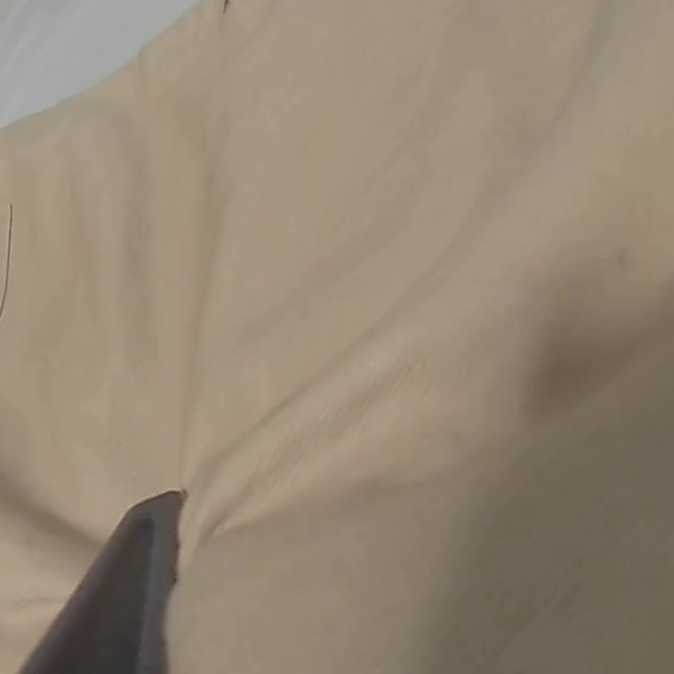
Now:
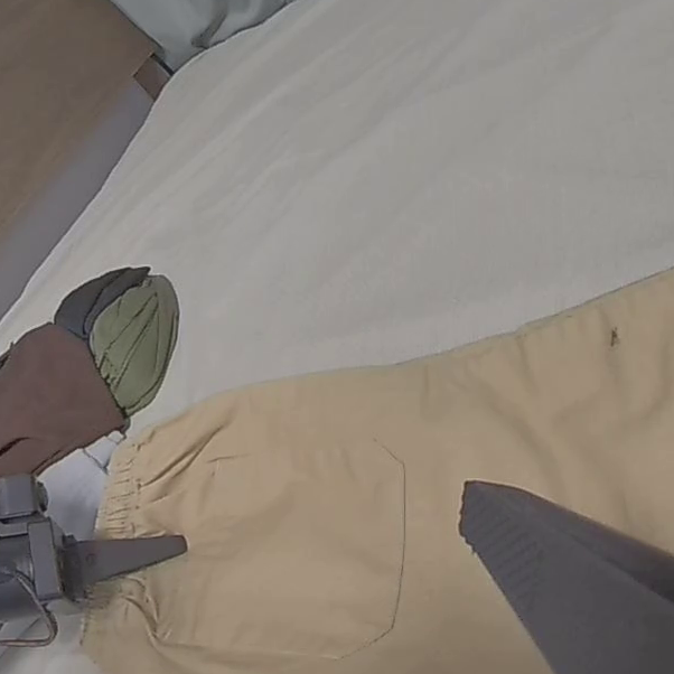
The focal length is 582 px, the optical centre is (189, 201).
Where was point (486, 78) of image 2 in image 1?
out of view
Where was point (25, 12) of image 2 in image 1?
out of view
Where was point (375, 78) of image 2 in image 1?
out of view
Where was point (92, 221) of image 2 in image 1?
out of view
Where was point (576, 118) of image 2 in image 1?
out of view
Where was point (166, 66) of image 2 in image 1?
out of view
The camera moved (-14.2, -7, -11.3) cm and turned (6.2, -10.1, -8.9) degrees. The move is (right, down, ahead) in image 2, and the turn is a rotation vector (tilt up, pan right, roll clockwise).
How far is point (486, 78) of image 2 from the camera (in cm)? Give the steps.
Same point in image 1: out of view, so can't triangulate
Depth ≈ 51.2 cm
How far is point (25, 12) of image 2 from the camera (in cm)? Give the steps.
Same point in image 1: out of view, so can't triangulate
Depth ≈ 131.3 cm
